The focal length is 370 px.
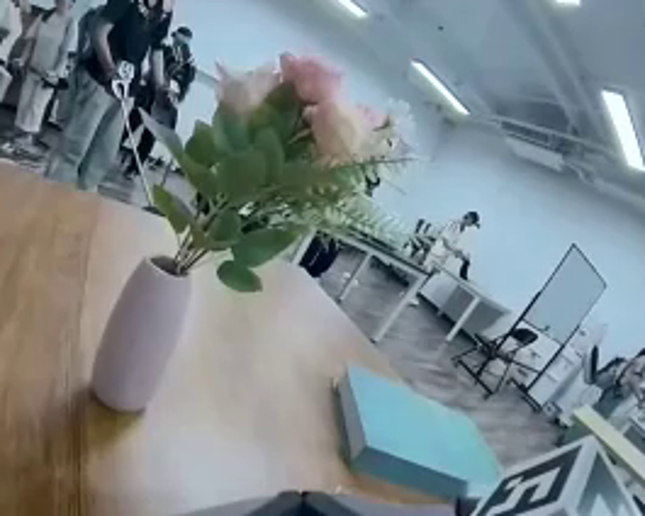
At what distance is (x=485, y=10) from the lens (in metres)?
3.471

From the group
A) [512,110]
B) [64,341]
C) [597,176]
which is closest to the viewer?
[64,341]

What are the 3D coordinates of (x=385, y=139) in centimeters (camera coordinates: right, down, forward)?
(4.3, -8.1, 25.0)

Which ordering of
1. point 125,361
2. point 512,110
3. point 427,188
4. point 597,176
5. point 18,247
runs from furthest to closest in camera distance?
point 427,188 → point 512,110 → point 597,176 → point 18,247 → point 125,361

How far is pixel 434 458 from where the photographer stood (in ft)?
1.215

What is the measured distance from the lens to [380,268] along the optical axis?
522.0cm

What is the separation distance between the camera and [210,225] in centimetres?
24.1

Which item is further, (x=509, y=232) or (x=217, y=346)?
(x=509, y=232)

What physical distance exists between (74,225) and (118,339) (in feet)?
1.209

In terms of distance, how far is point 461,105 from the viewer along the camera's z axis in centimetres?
501.8

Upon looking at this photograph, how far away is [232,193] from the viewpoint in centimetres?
22.3

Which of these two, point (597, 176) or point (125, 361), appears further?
point (597, 176)

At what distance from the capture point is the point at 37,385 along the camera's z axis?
22.3 centimetres

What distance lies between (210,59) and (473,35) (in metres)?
3.251

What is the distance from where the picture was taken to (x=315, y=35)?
15.924ft

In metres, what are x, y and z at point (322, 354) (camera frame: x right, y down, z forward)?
(0.001, 0.150, 0.560)

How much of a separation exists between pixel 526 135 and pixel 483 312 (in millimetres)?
2597

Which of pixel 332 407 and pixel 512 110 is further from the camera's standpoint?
pixel 512 110

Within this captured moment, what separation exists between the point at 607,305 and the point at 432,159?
10.704 ft

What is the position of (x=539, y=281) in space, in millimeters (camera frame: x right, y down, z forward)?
(2818, 244, 4455)

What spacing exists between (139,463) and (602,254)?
17.308 feet

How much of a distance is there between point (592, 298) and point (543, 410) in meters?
1.399

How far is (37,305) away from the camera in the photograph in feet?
0.987
